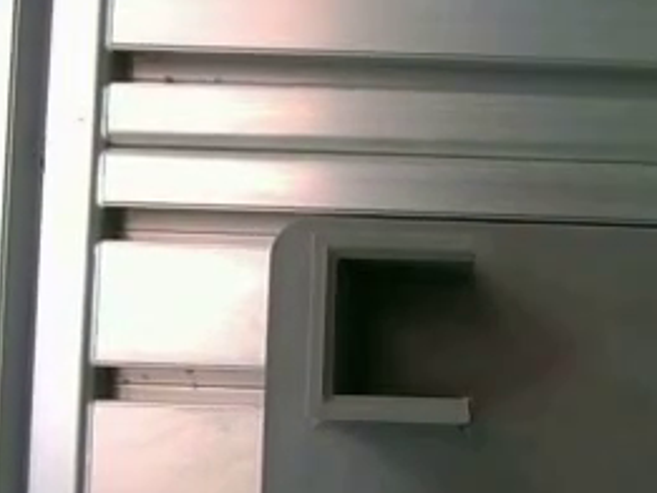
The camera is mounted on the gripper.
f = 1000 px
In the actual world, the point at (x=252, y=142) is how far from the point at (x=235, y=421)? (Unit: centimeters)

7.0

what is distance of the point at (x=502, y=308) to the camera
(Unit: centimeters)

23.9

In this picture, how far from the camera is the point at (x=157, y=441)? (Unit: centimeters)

24.8

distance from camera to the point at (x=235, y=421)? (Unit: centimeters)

24.7

